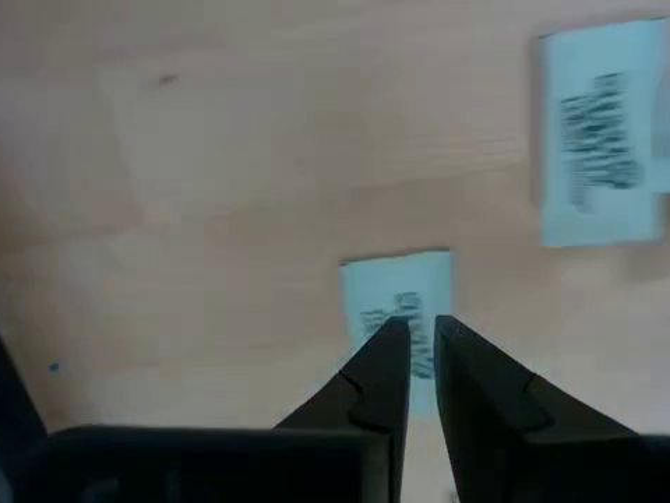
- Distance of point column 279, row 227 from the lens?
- That's 14.2 centimetres.
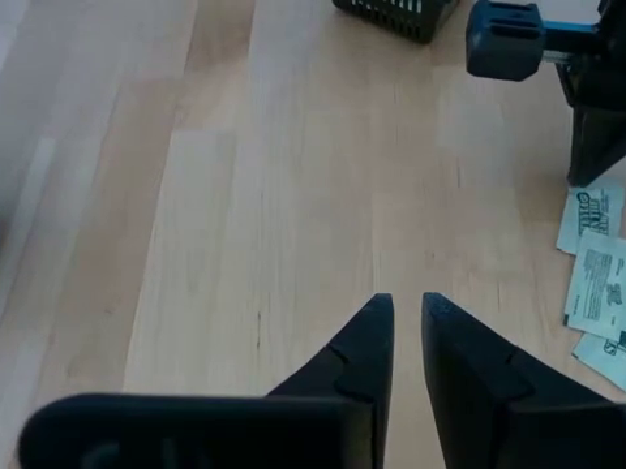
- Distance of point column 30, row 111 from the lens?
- That's 33.4 centimetres.
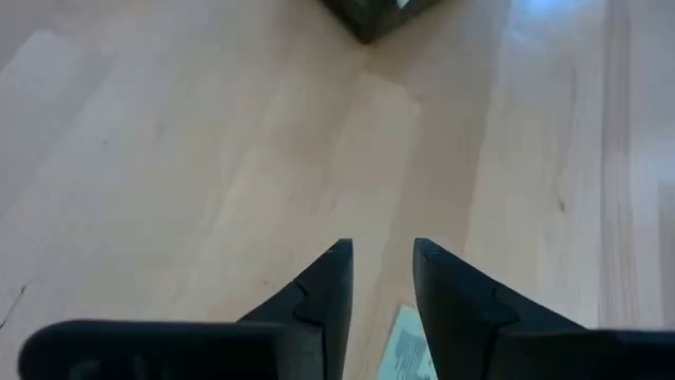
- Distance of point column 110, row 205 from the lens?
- That's 17.7 centimetres.
